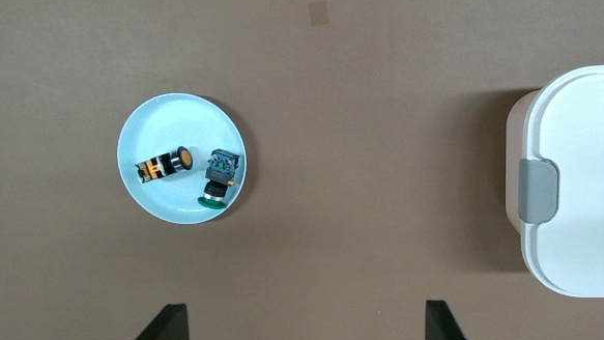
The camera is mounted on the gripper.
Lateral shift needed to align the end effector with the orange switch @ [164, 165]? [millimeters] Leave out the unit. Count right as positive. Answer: -219
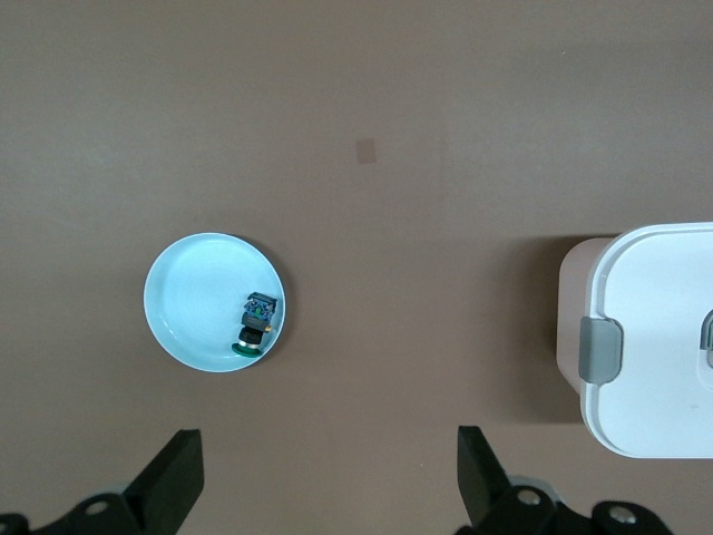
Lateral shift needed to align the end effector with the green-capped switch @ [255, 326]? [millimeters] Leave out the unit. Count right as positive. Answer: -122
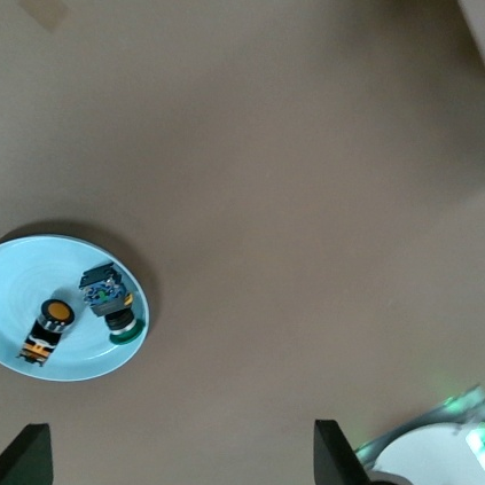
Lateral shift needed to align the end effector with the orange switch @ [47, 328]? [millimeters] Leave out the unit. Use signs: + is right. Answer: -152
